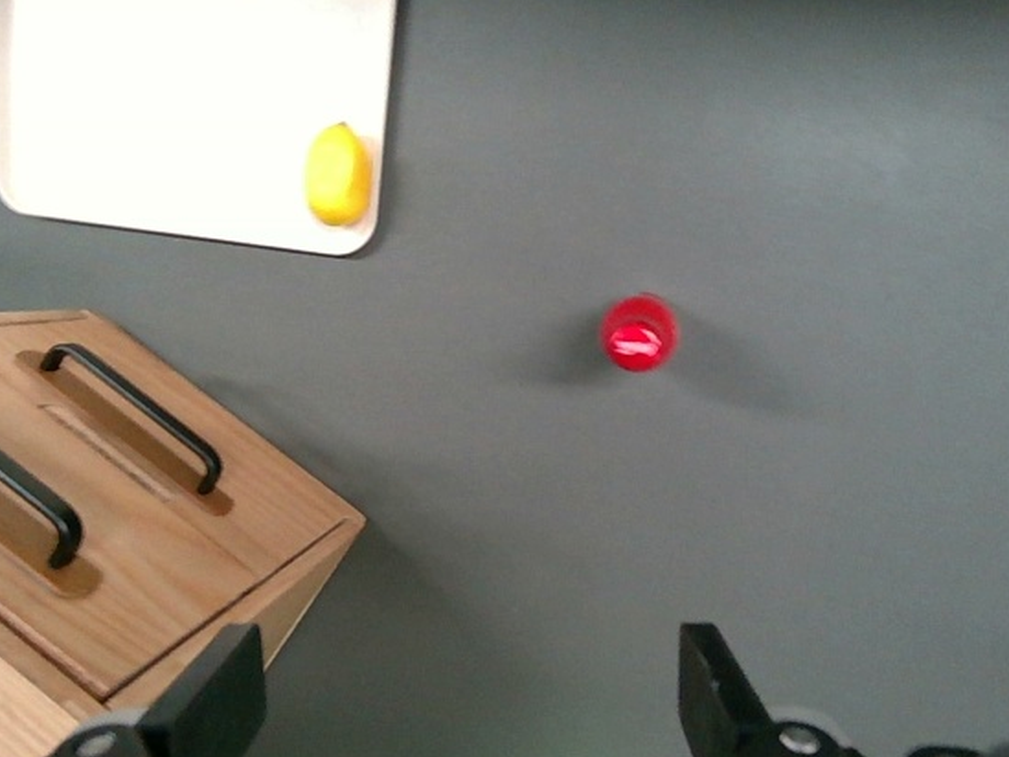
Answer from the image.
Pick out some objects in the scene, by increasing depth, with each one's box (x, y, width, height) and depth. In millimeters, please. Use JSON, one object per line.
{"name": "red cylindrical object", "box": [599, 292, 81, 79], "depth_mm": 419}
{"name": "yellow lemon", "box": [305, 123, 66, 103], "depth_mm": 567}

